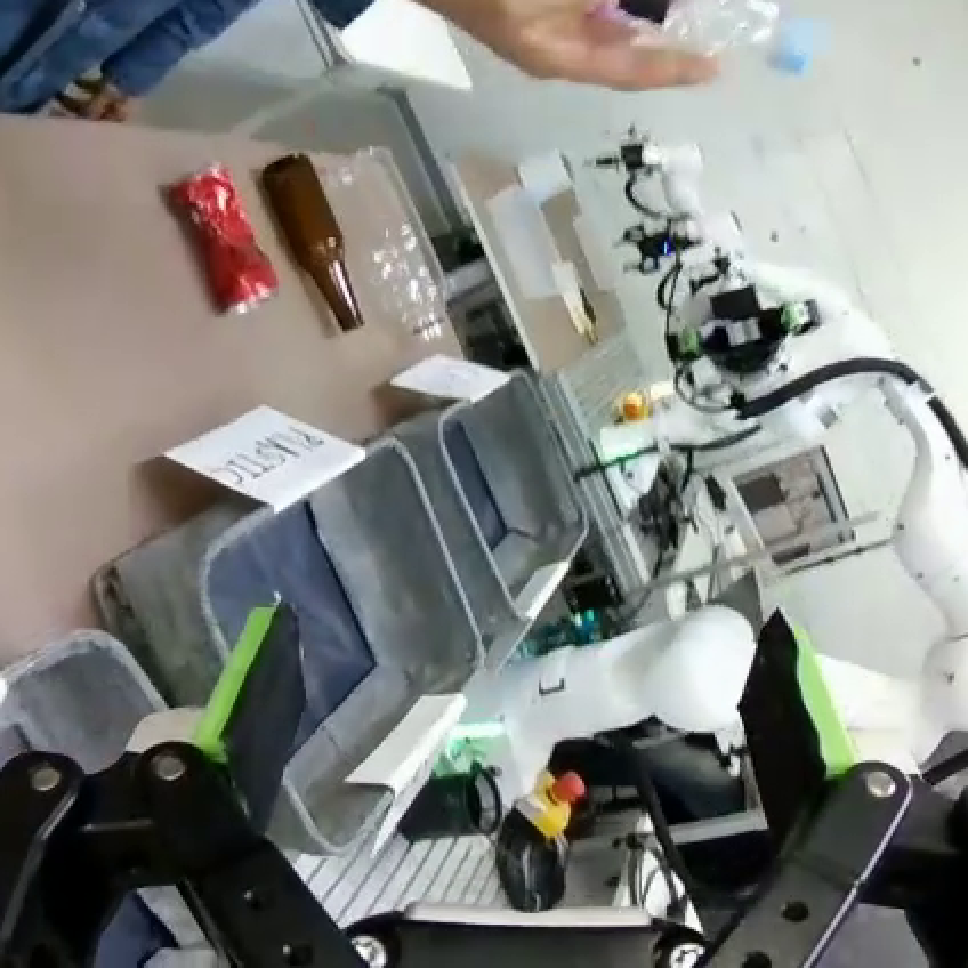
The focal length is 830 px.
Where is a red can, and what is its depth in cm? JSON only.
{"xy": [240, 270], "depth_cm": 67.4}
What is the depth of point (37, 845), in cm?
8.0
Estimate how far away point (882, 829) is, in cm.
8.0
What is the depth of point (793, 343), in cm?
80.9
